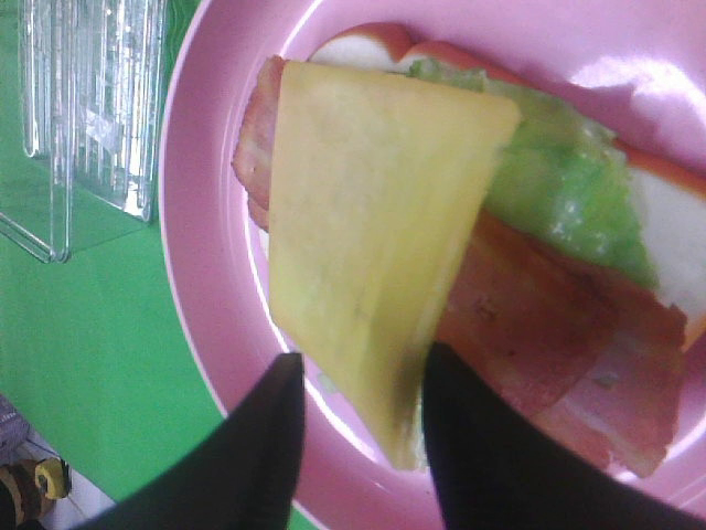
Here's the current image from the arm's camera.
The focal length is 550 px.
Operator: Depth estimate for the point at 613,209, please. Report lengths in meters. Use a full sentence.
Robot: From the viewpoint of this photo, the point at 613,209 is 0.123 meters away.
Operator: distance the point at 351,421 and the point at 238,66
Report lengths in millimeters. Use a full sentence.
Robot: Taking depth into account, the point at 351,421 and the point at 238,66 are 135 millimeters apart.
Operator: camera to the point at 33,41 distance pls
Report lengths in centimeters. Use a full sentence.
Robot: From the lens, the point at 33,41 is about 29.3 centimeters away.
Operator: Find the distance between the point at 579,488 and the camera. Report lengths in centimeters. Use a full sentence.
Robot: Seen from the camera, the point at 579,488 lies at a depth of 6.7 centimeters.
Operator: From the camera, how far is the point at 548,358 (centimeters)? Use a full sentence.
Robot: The depth of the point at 548,358 is 13.1 centimeters.
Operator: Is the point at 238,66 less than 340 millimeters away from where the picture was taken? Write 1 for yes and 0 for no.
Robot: 1
